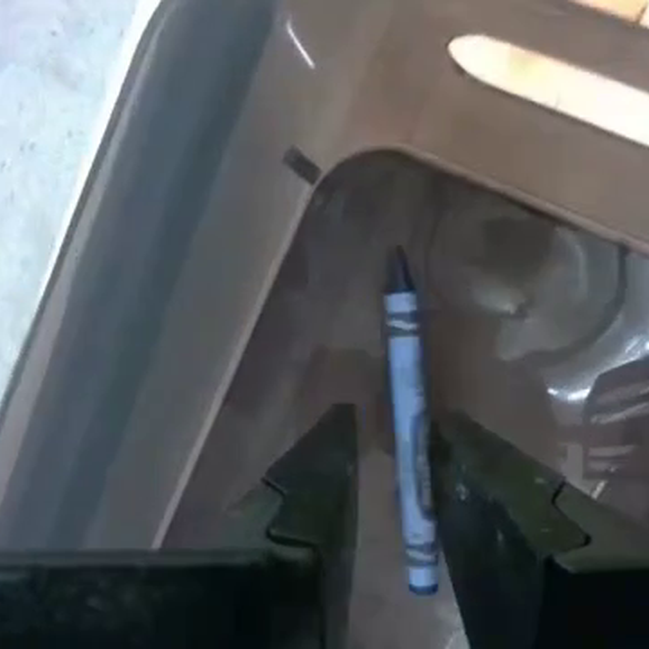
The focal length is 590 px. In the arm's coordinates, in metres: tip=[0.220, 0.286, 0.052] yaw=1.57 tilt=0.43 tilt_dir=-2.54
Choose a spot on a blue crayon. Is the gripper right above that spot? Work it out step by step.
Blue crayon: pixel (404, 415)
Spot straight below the gripper: (429, 399)
Error right in the image ~ -0.006 m
Error up in the image ~ -0.003 m
Image right, in the arm's axes = (cos(yaw), sin(yaw)) = (cos(1.57), sin(1.57)) = (0.001, 1.000)
Image up, in the arm's axes = (-sin(yaw), cos(yaw)) = (-1.000, 0.001)
Move = error right * image right + error up * image up = -0.006 * (0.001, 1.000) + (-0.003) * (-1.000, 0.001) = (0.003, -0.006) m
New position = tip + move = (0.220, 0.286) + (0.003, -0.006) = (0.223, 0.280) m
Distance to move = sqrt(0.003**2 + (-0.006)**2) = 0.007 m
Lined up (within 0.02 m)? 0.007 < 0.02, so yes
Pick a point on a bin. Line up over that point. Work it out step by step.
Bin: pixel (211, 271)
Spot straight below the gripper: (429, 399)
Error right in the image ~ -0.064 m
Error up in the image ~ 0.037 m
Image right, in the arm's axes = (cos(yaw), sin(yaw)) = (cos(1.57), sin(1.57)) = (0.001, 1.000)
Image up, in the arm's axes = (-sin(yaw), cos(yaw)) = (-1.000, 0.001)
Move = error right * image right + error up * image up = -0.064 * (0.001, 1.000) + 0.037 * (-1.000, 0.001) = (-0.037, -0.064) m
New position = tip + move = (0.220, 0.286) + (-0.037, -0.064) = (0.183, 0.222) m
Distance to move = sqrt((-0.037)**2 + (-0.064)**2) = 0.074 m
Lined up to begin with (within 0.02 m)? 0.074 >= 0.02, so no
